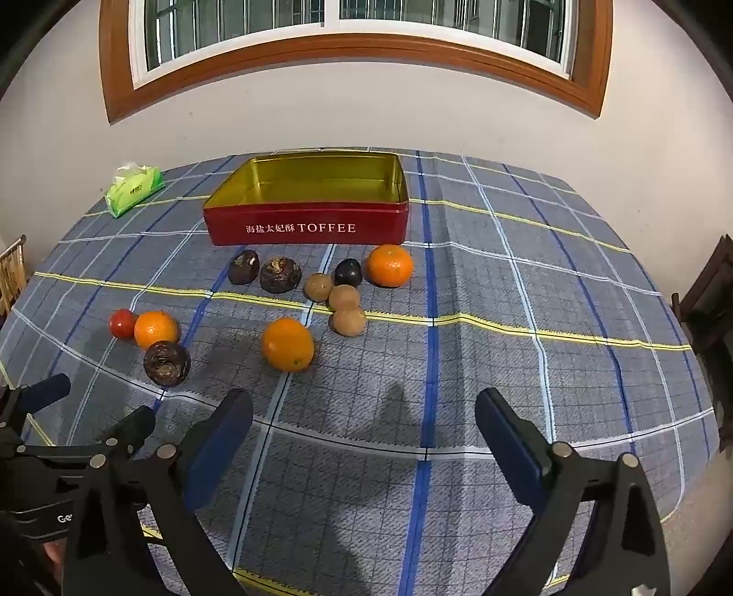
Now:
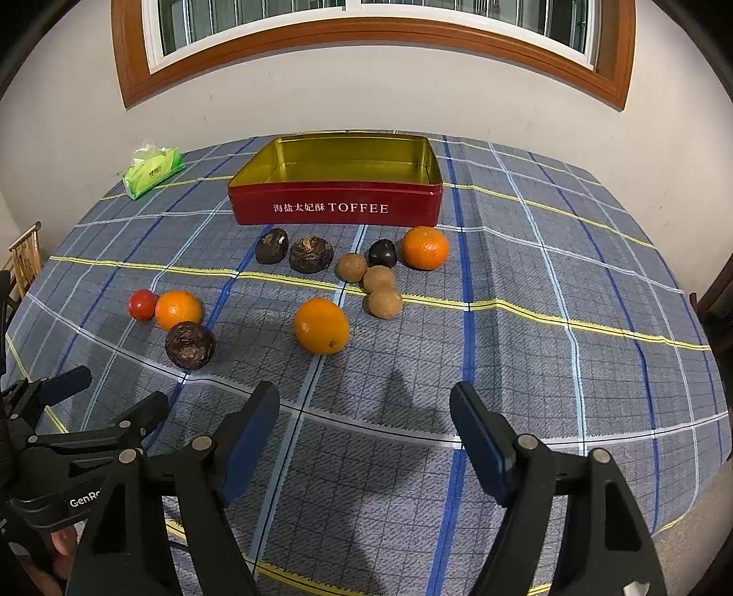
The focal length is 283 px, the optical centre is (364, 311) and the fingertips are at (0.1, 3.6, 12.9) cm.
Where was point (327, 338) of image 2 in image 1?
[293, 356]
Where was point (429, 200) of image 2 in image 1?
[395, 218]
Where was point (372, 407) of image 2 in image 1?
[337, 421]
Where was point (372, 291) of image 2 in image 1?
[337, 310]
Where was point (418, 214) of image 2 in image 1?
[385, 232]
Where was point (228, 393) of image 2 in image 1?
[203, 409]
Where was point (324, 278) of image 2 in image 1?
[292, 298]
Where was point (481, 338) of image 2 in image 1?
[445, 352]
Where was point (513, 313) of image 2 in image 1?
[477, 326]
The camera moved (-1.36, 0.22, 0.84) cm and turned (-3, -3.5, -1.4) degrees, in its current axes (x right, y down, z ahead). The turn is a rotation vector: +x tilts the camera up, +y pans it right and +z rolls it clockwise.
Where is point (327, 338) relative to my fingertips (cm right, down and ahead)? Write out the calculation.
Same point in image 1: (293, 356)
Lens distortion: too large to triangulate
Estimated depth: about 17.7 cm
Right of the camera = (x - centre x) * depth / focal length = (327 - 364) * 17.7 / 283 = -2.3 cm
Down from the camera = (y - centre y) * depth / focal length = (338 - 311) * 17.7 / 283 = 1.7 cm
From the fingertips = (right, down, depth) - fingertips = (-2.3, 1.7, 17.7) - (0.1, 3.6, 12.9) = (-2.4, -1.9, 4.8) cm
Between the fingers? no
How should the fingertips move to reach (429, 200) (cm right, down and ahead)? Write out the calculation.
Same point in image 1: (395, 218)
Lens distortion: too large to triangulate
Estimated depth: about 25.8 cm
Right of the camera: about 6.3 cm
Down from the camera: about -10.9 cm
From the fingertips = (right, down, depth) - fingertips = (6.3, -10.9, 25.8) - (0.1, 3.6, 12.9) = (6.2, -14.5, 12.9) cm
Between the fingers? no
